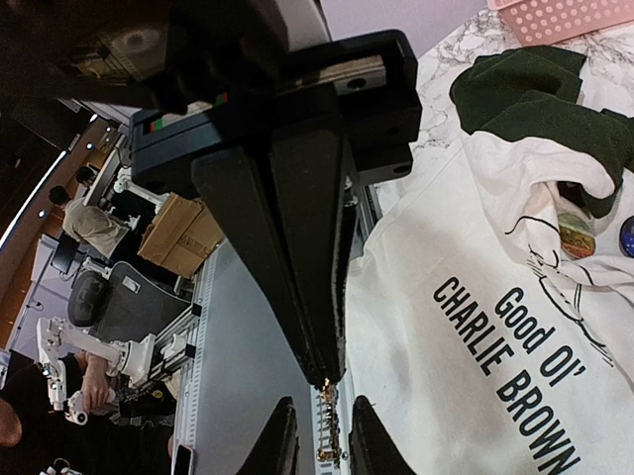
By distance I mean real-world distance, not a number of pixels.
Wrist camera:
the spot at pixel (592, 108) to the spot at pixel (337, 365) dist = 36.4 cm
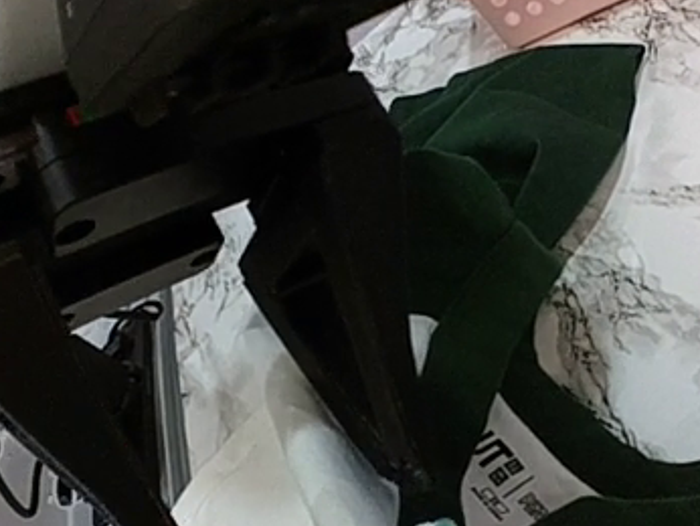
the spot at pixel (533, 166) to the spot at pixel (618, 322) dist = 7.2 cm
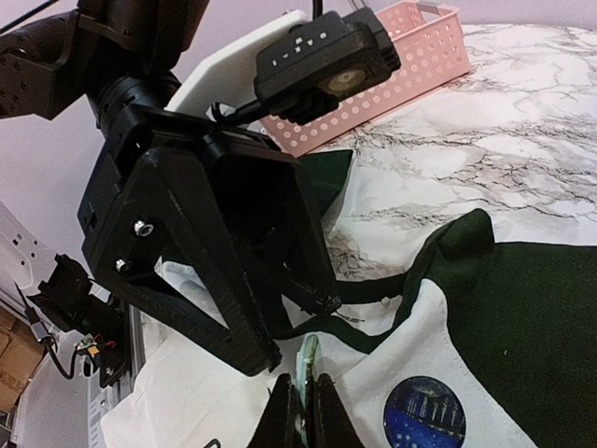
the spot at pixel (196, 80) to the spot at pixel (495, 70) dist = 36.5 cm
